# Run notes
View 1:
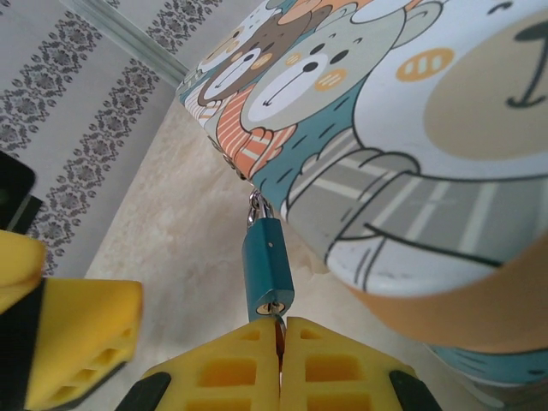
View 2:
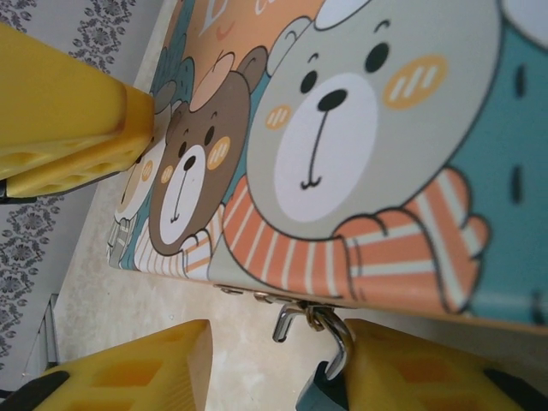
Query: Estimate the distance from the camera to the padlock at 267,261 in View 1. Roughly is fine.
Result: Depth: 9 centimetres.
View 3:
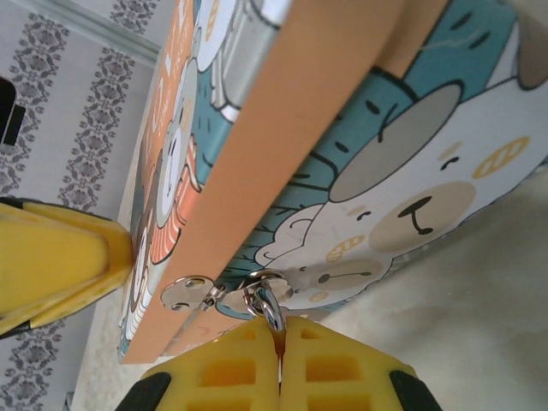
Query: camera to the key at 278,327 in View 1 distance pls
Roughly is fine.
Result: Its depth is about 8 centimetres.
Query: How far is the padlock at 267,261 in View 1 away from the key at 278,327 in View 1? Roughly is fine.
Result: About 2 centimetres, straight-line.
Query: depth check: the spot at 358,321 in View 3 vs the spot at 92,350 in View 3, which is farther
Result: The spot at 92,350 in View 3 lies farther out.
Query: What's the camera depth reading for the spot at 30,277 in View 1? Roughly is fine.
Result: The depth is 10 centimetres.
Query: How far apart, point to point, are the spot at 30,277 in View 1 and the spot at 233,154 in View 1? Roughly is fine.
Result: I get 7 centimetres.
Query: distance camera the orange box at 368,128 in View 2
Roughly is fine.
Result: About 4 centimetres from the camera.
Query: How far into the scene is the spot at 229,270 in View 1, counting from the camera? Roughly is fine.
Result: The depth is 23 centimetres.
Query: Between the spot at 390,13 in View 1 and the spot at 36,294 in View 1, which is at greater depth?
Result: That would be the spot at 36,294 in View 1.
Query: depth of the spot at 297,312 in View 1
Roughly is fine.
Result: 17 centimetres or so.
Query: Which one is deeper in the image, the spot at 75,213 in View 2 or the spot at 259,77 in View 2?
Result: It would be the spot at 75,213 in View 2.
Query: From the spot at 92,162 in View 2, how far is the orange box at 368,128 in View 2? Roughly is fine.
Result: Best guess: 10 centimetres.
